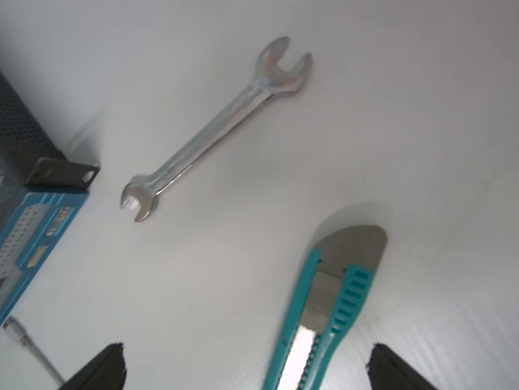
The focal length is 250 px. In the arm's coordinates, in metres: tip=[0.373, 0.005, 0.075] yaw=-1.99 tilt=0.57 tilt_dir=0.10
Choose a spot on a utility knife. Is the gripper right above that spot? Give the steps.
Utility knife: pixel (319, 322)
Going straight down, the gripper lands at: (277, 306)
Gap right in the image ≈ 0.024 m
Gap up in the image ≈ -0.002 m
Image right, in the arm's axes = (cos(yaw), sin(yaw)) = (cos(-1.99), sin(-1.99)) = (-0.407, -0.913)
Image up, in the arm's axes = (-sin(yaw), cos(yaw)) = (0.913, -0.407)
Move = gap right × image right + gap up × image up = 0.024 × (-0.407, -0.913) + (-0.002) × (0.913, -0.407) = (-0.012, -0.021) m
New position = tip + move = (0.373, 0.005) + (-0.012, -0.021) = (0.361, -0.016) m
Distance to move = √((-0.012)² + (-0.021)²) = 0.024 m
Lined up (within 0.02 m)? 0.024 ≥ 0.02, so no
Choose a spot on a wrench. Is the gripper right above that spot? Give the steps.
Wrench: pixel (214, 127)
Going straight down, the gripper lands at: (277, 306)
Gap right in the image ≈ -0.042 m
Gap up in the image ≈ 0.104 m
Image right, in the arm's axes = (cos(yaw), sin(yaw)) = (cos(-1.99), sin(-1.99)) = (-0.407, -0.913)
Image up, in the arm's axes = (-sin(yaw), cos(yaw)) = (0.913, -0.407)
Move = gap right × image right + gap up × image up = -0.042 × (-0.407, -0.913) + 0.104 × (0.913, -0.407) = (0.112, -0.004) m
New position = tip + move = (0.373, 0.005) + (0.112, -0.004) = (0.485, 0.001) m
Distance to move = √(0.112² + (-0.004)²) = 0.112 m
Lined up (within 0.02 m)? 0.112 ≥ 0.02, so no
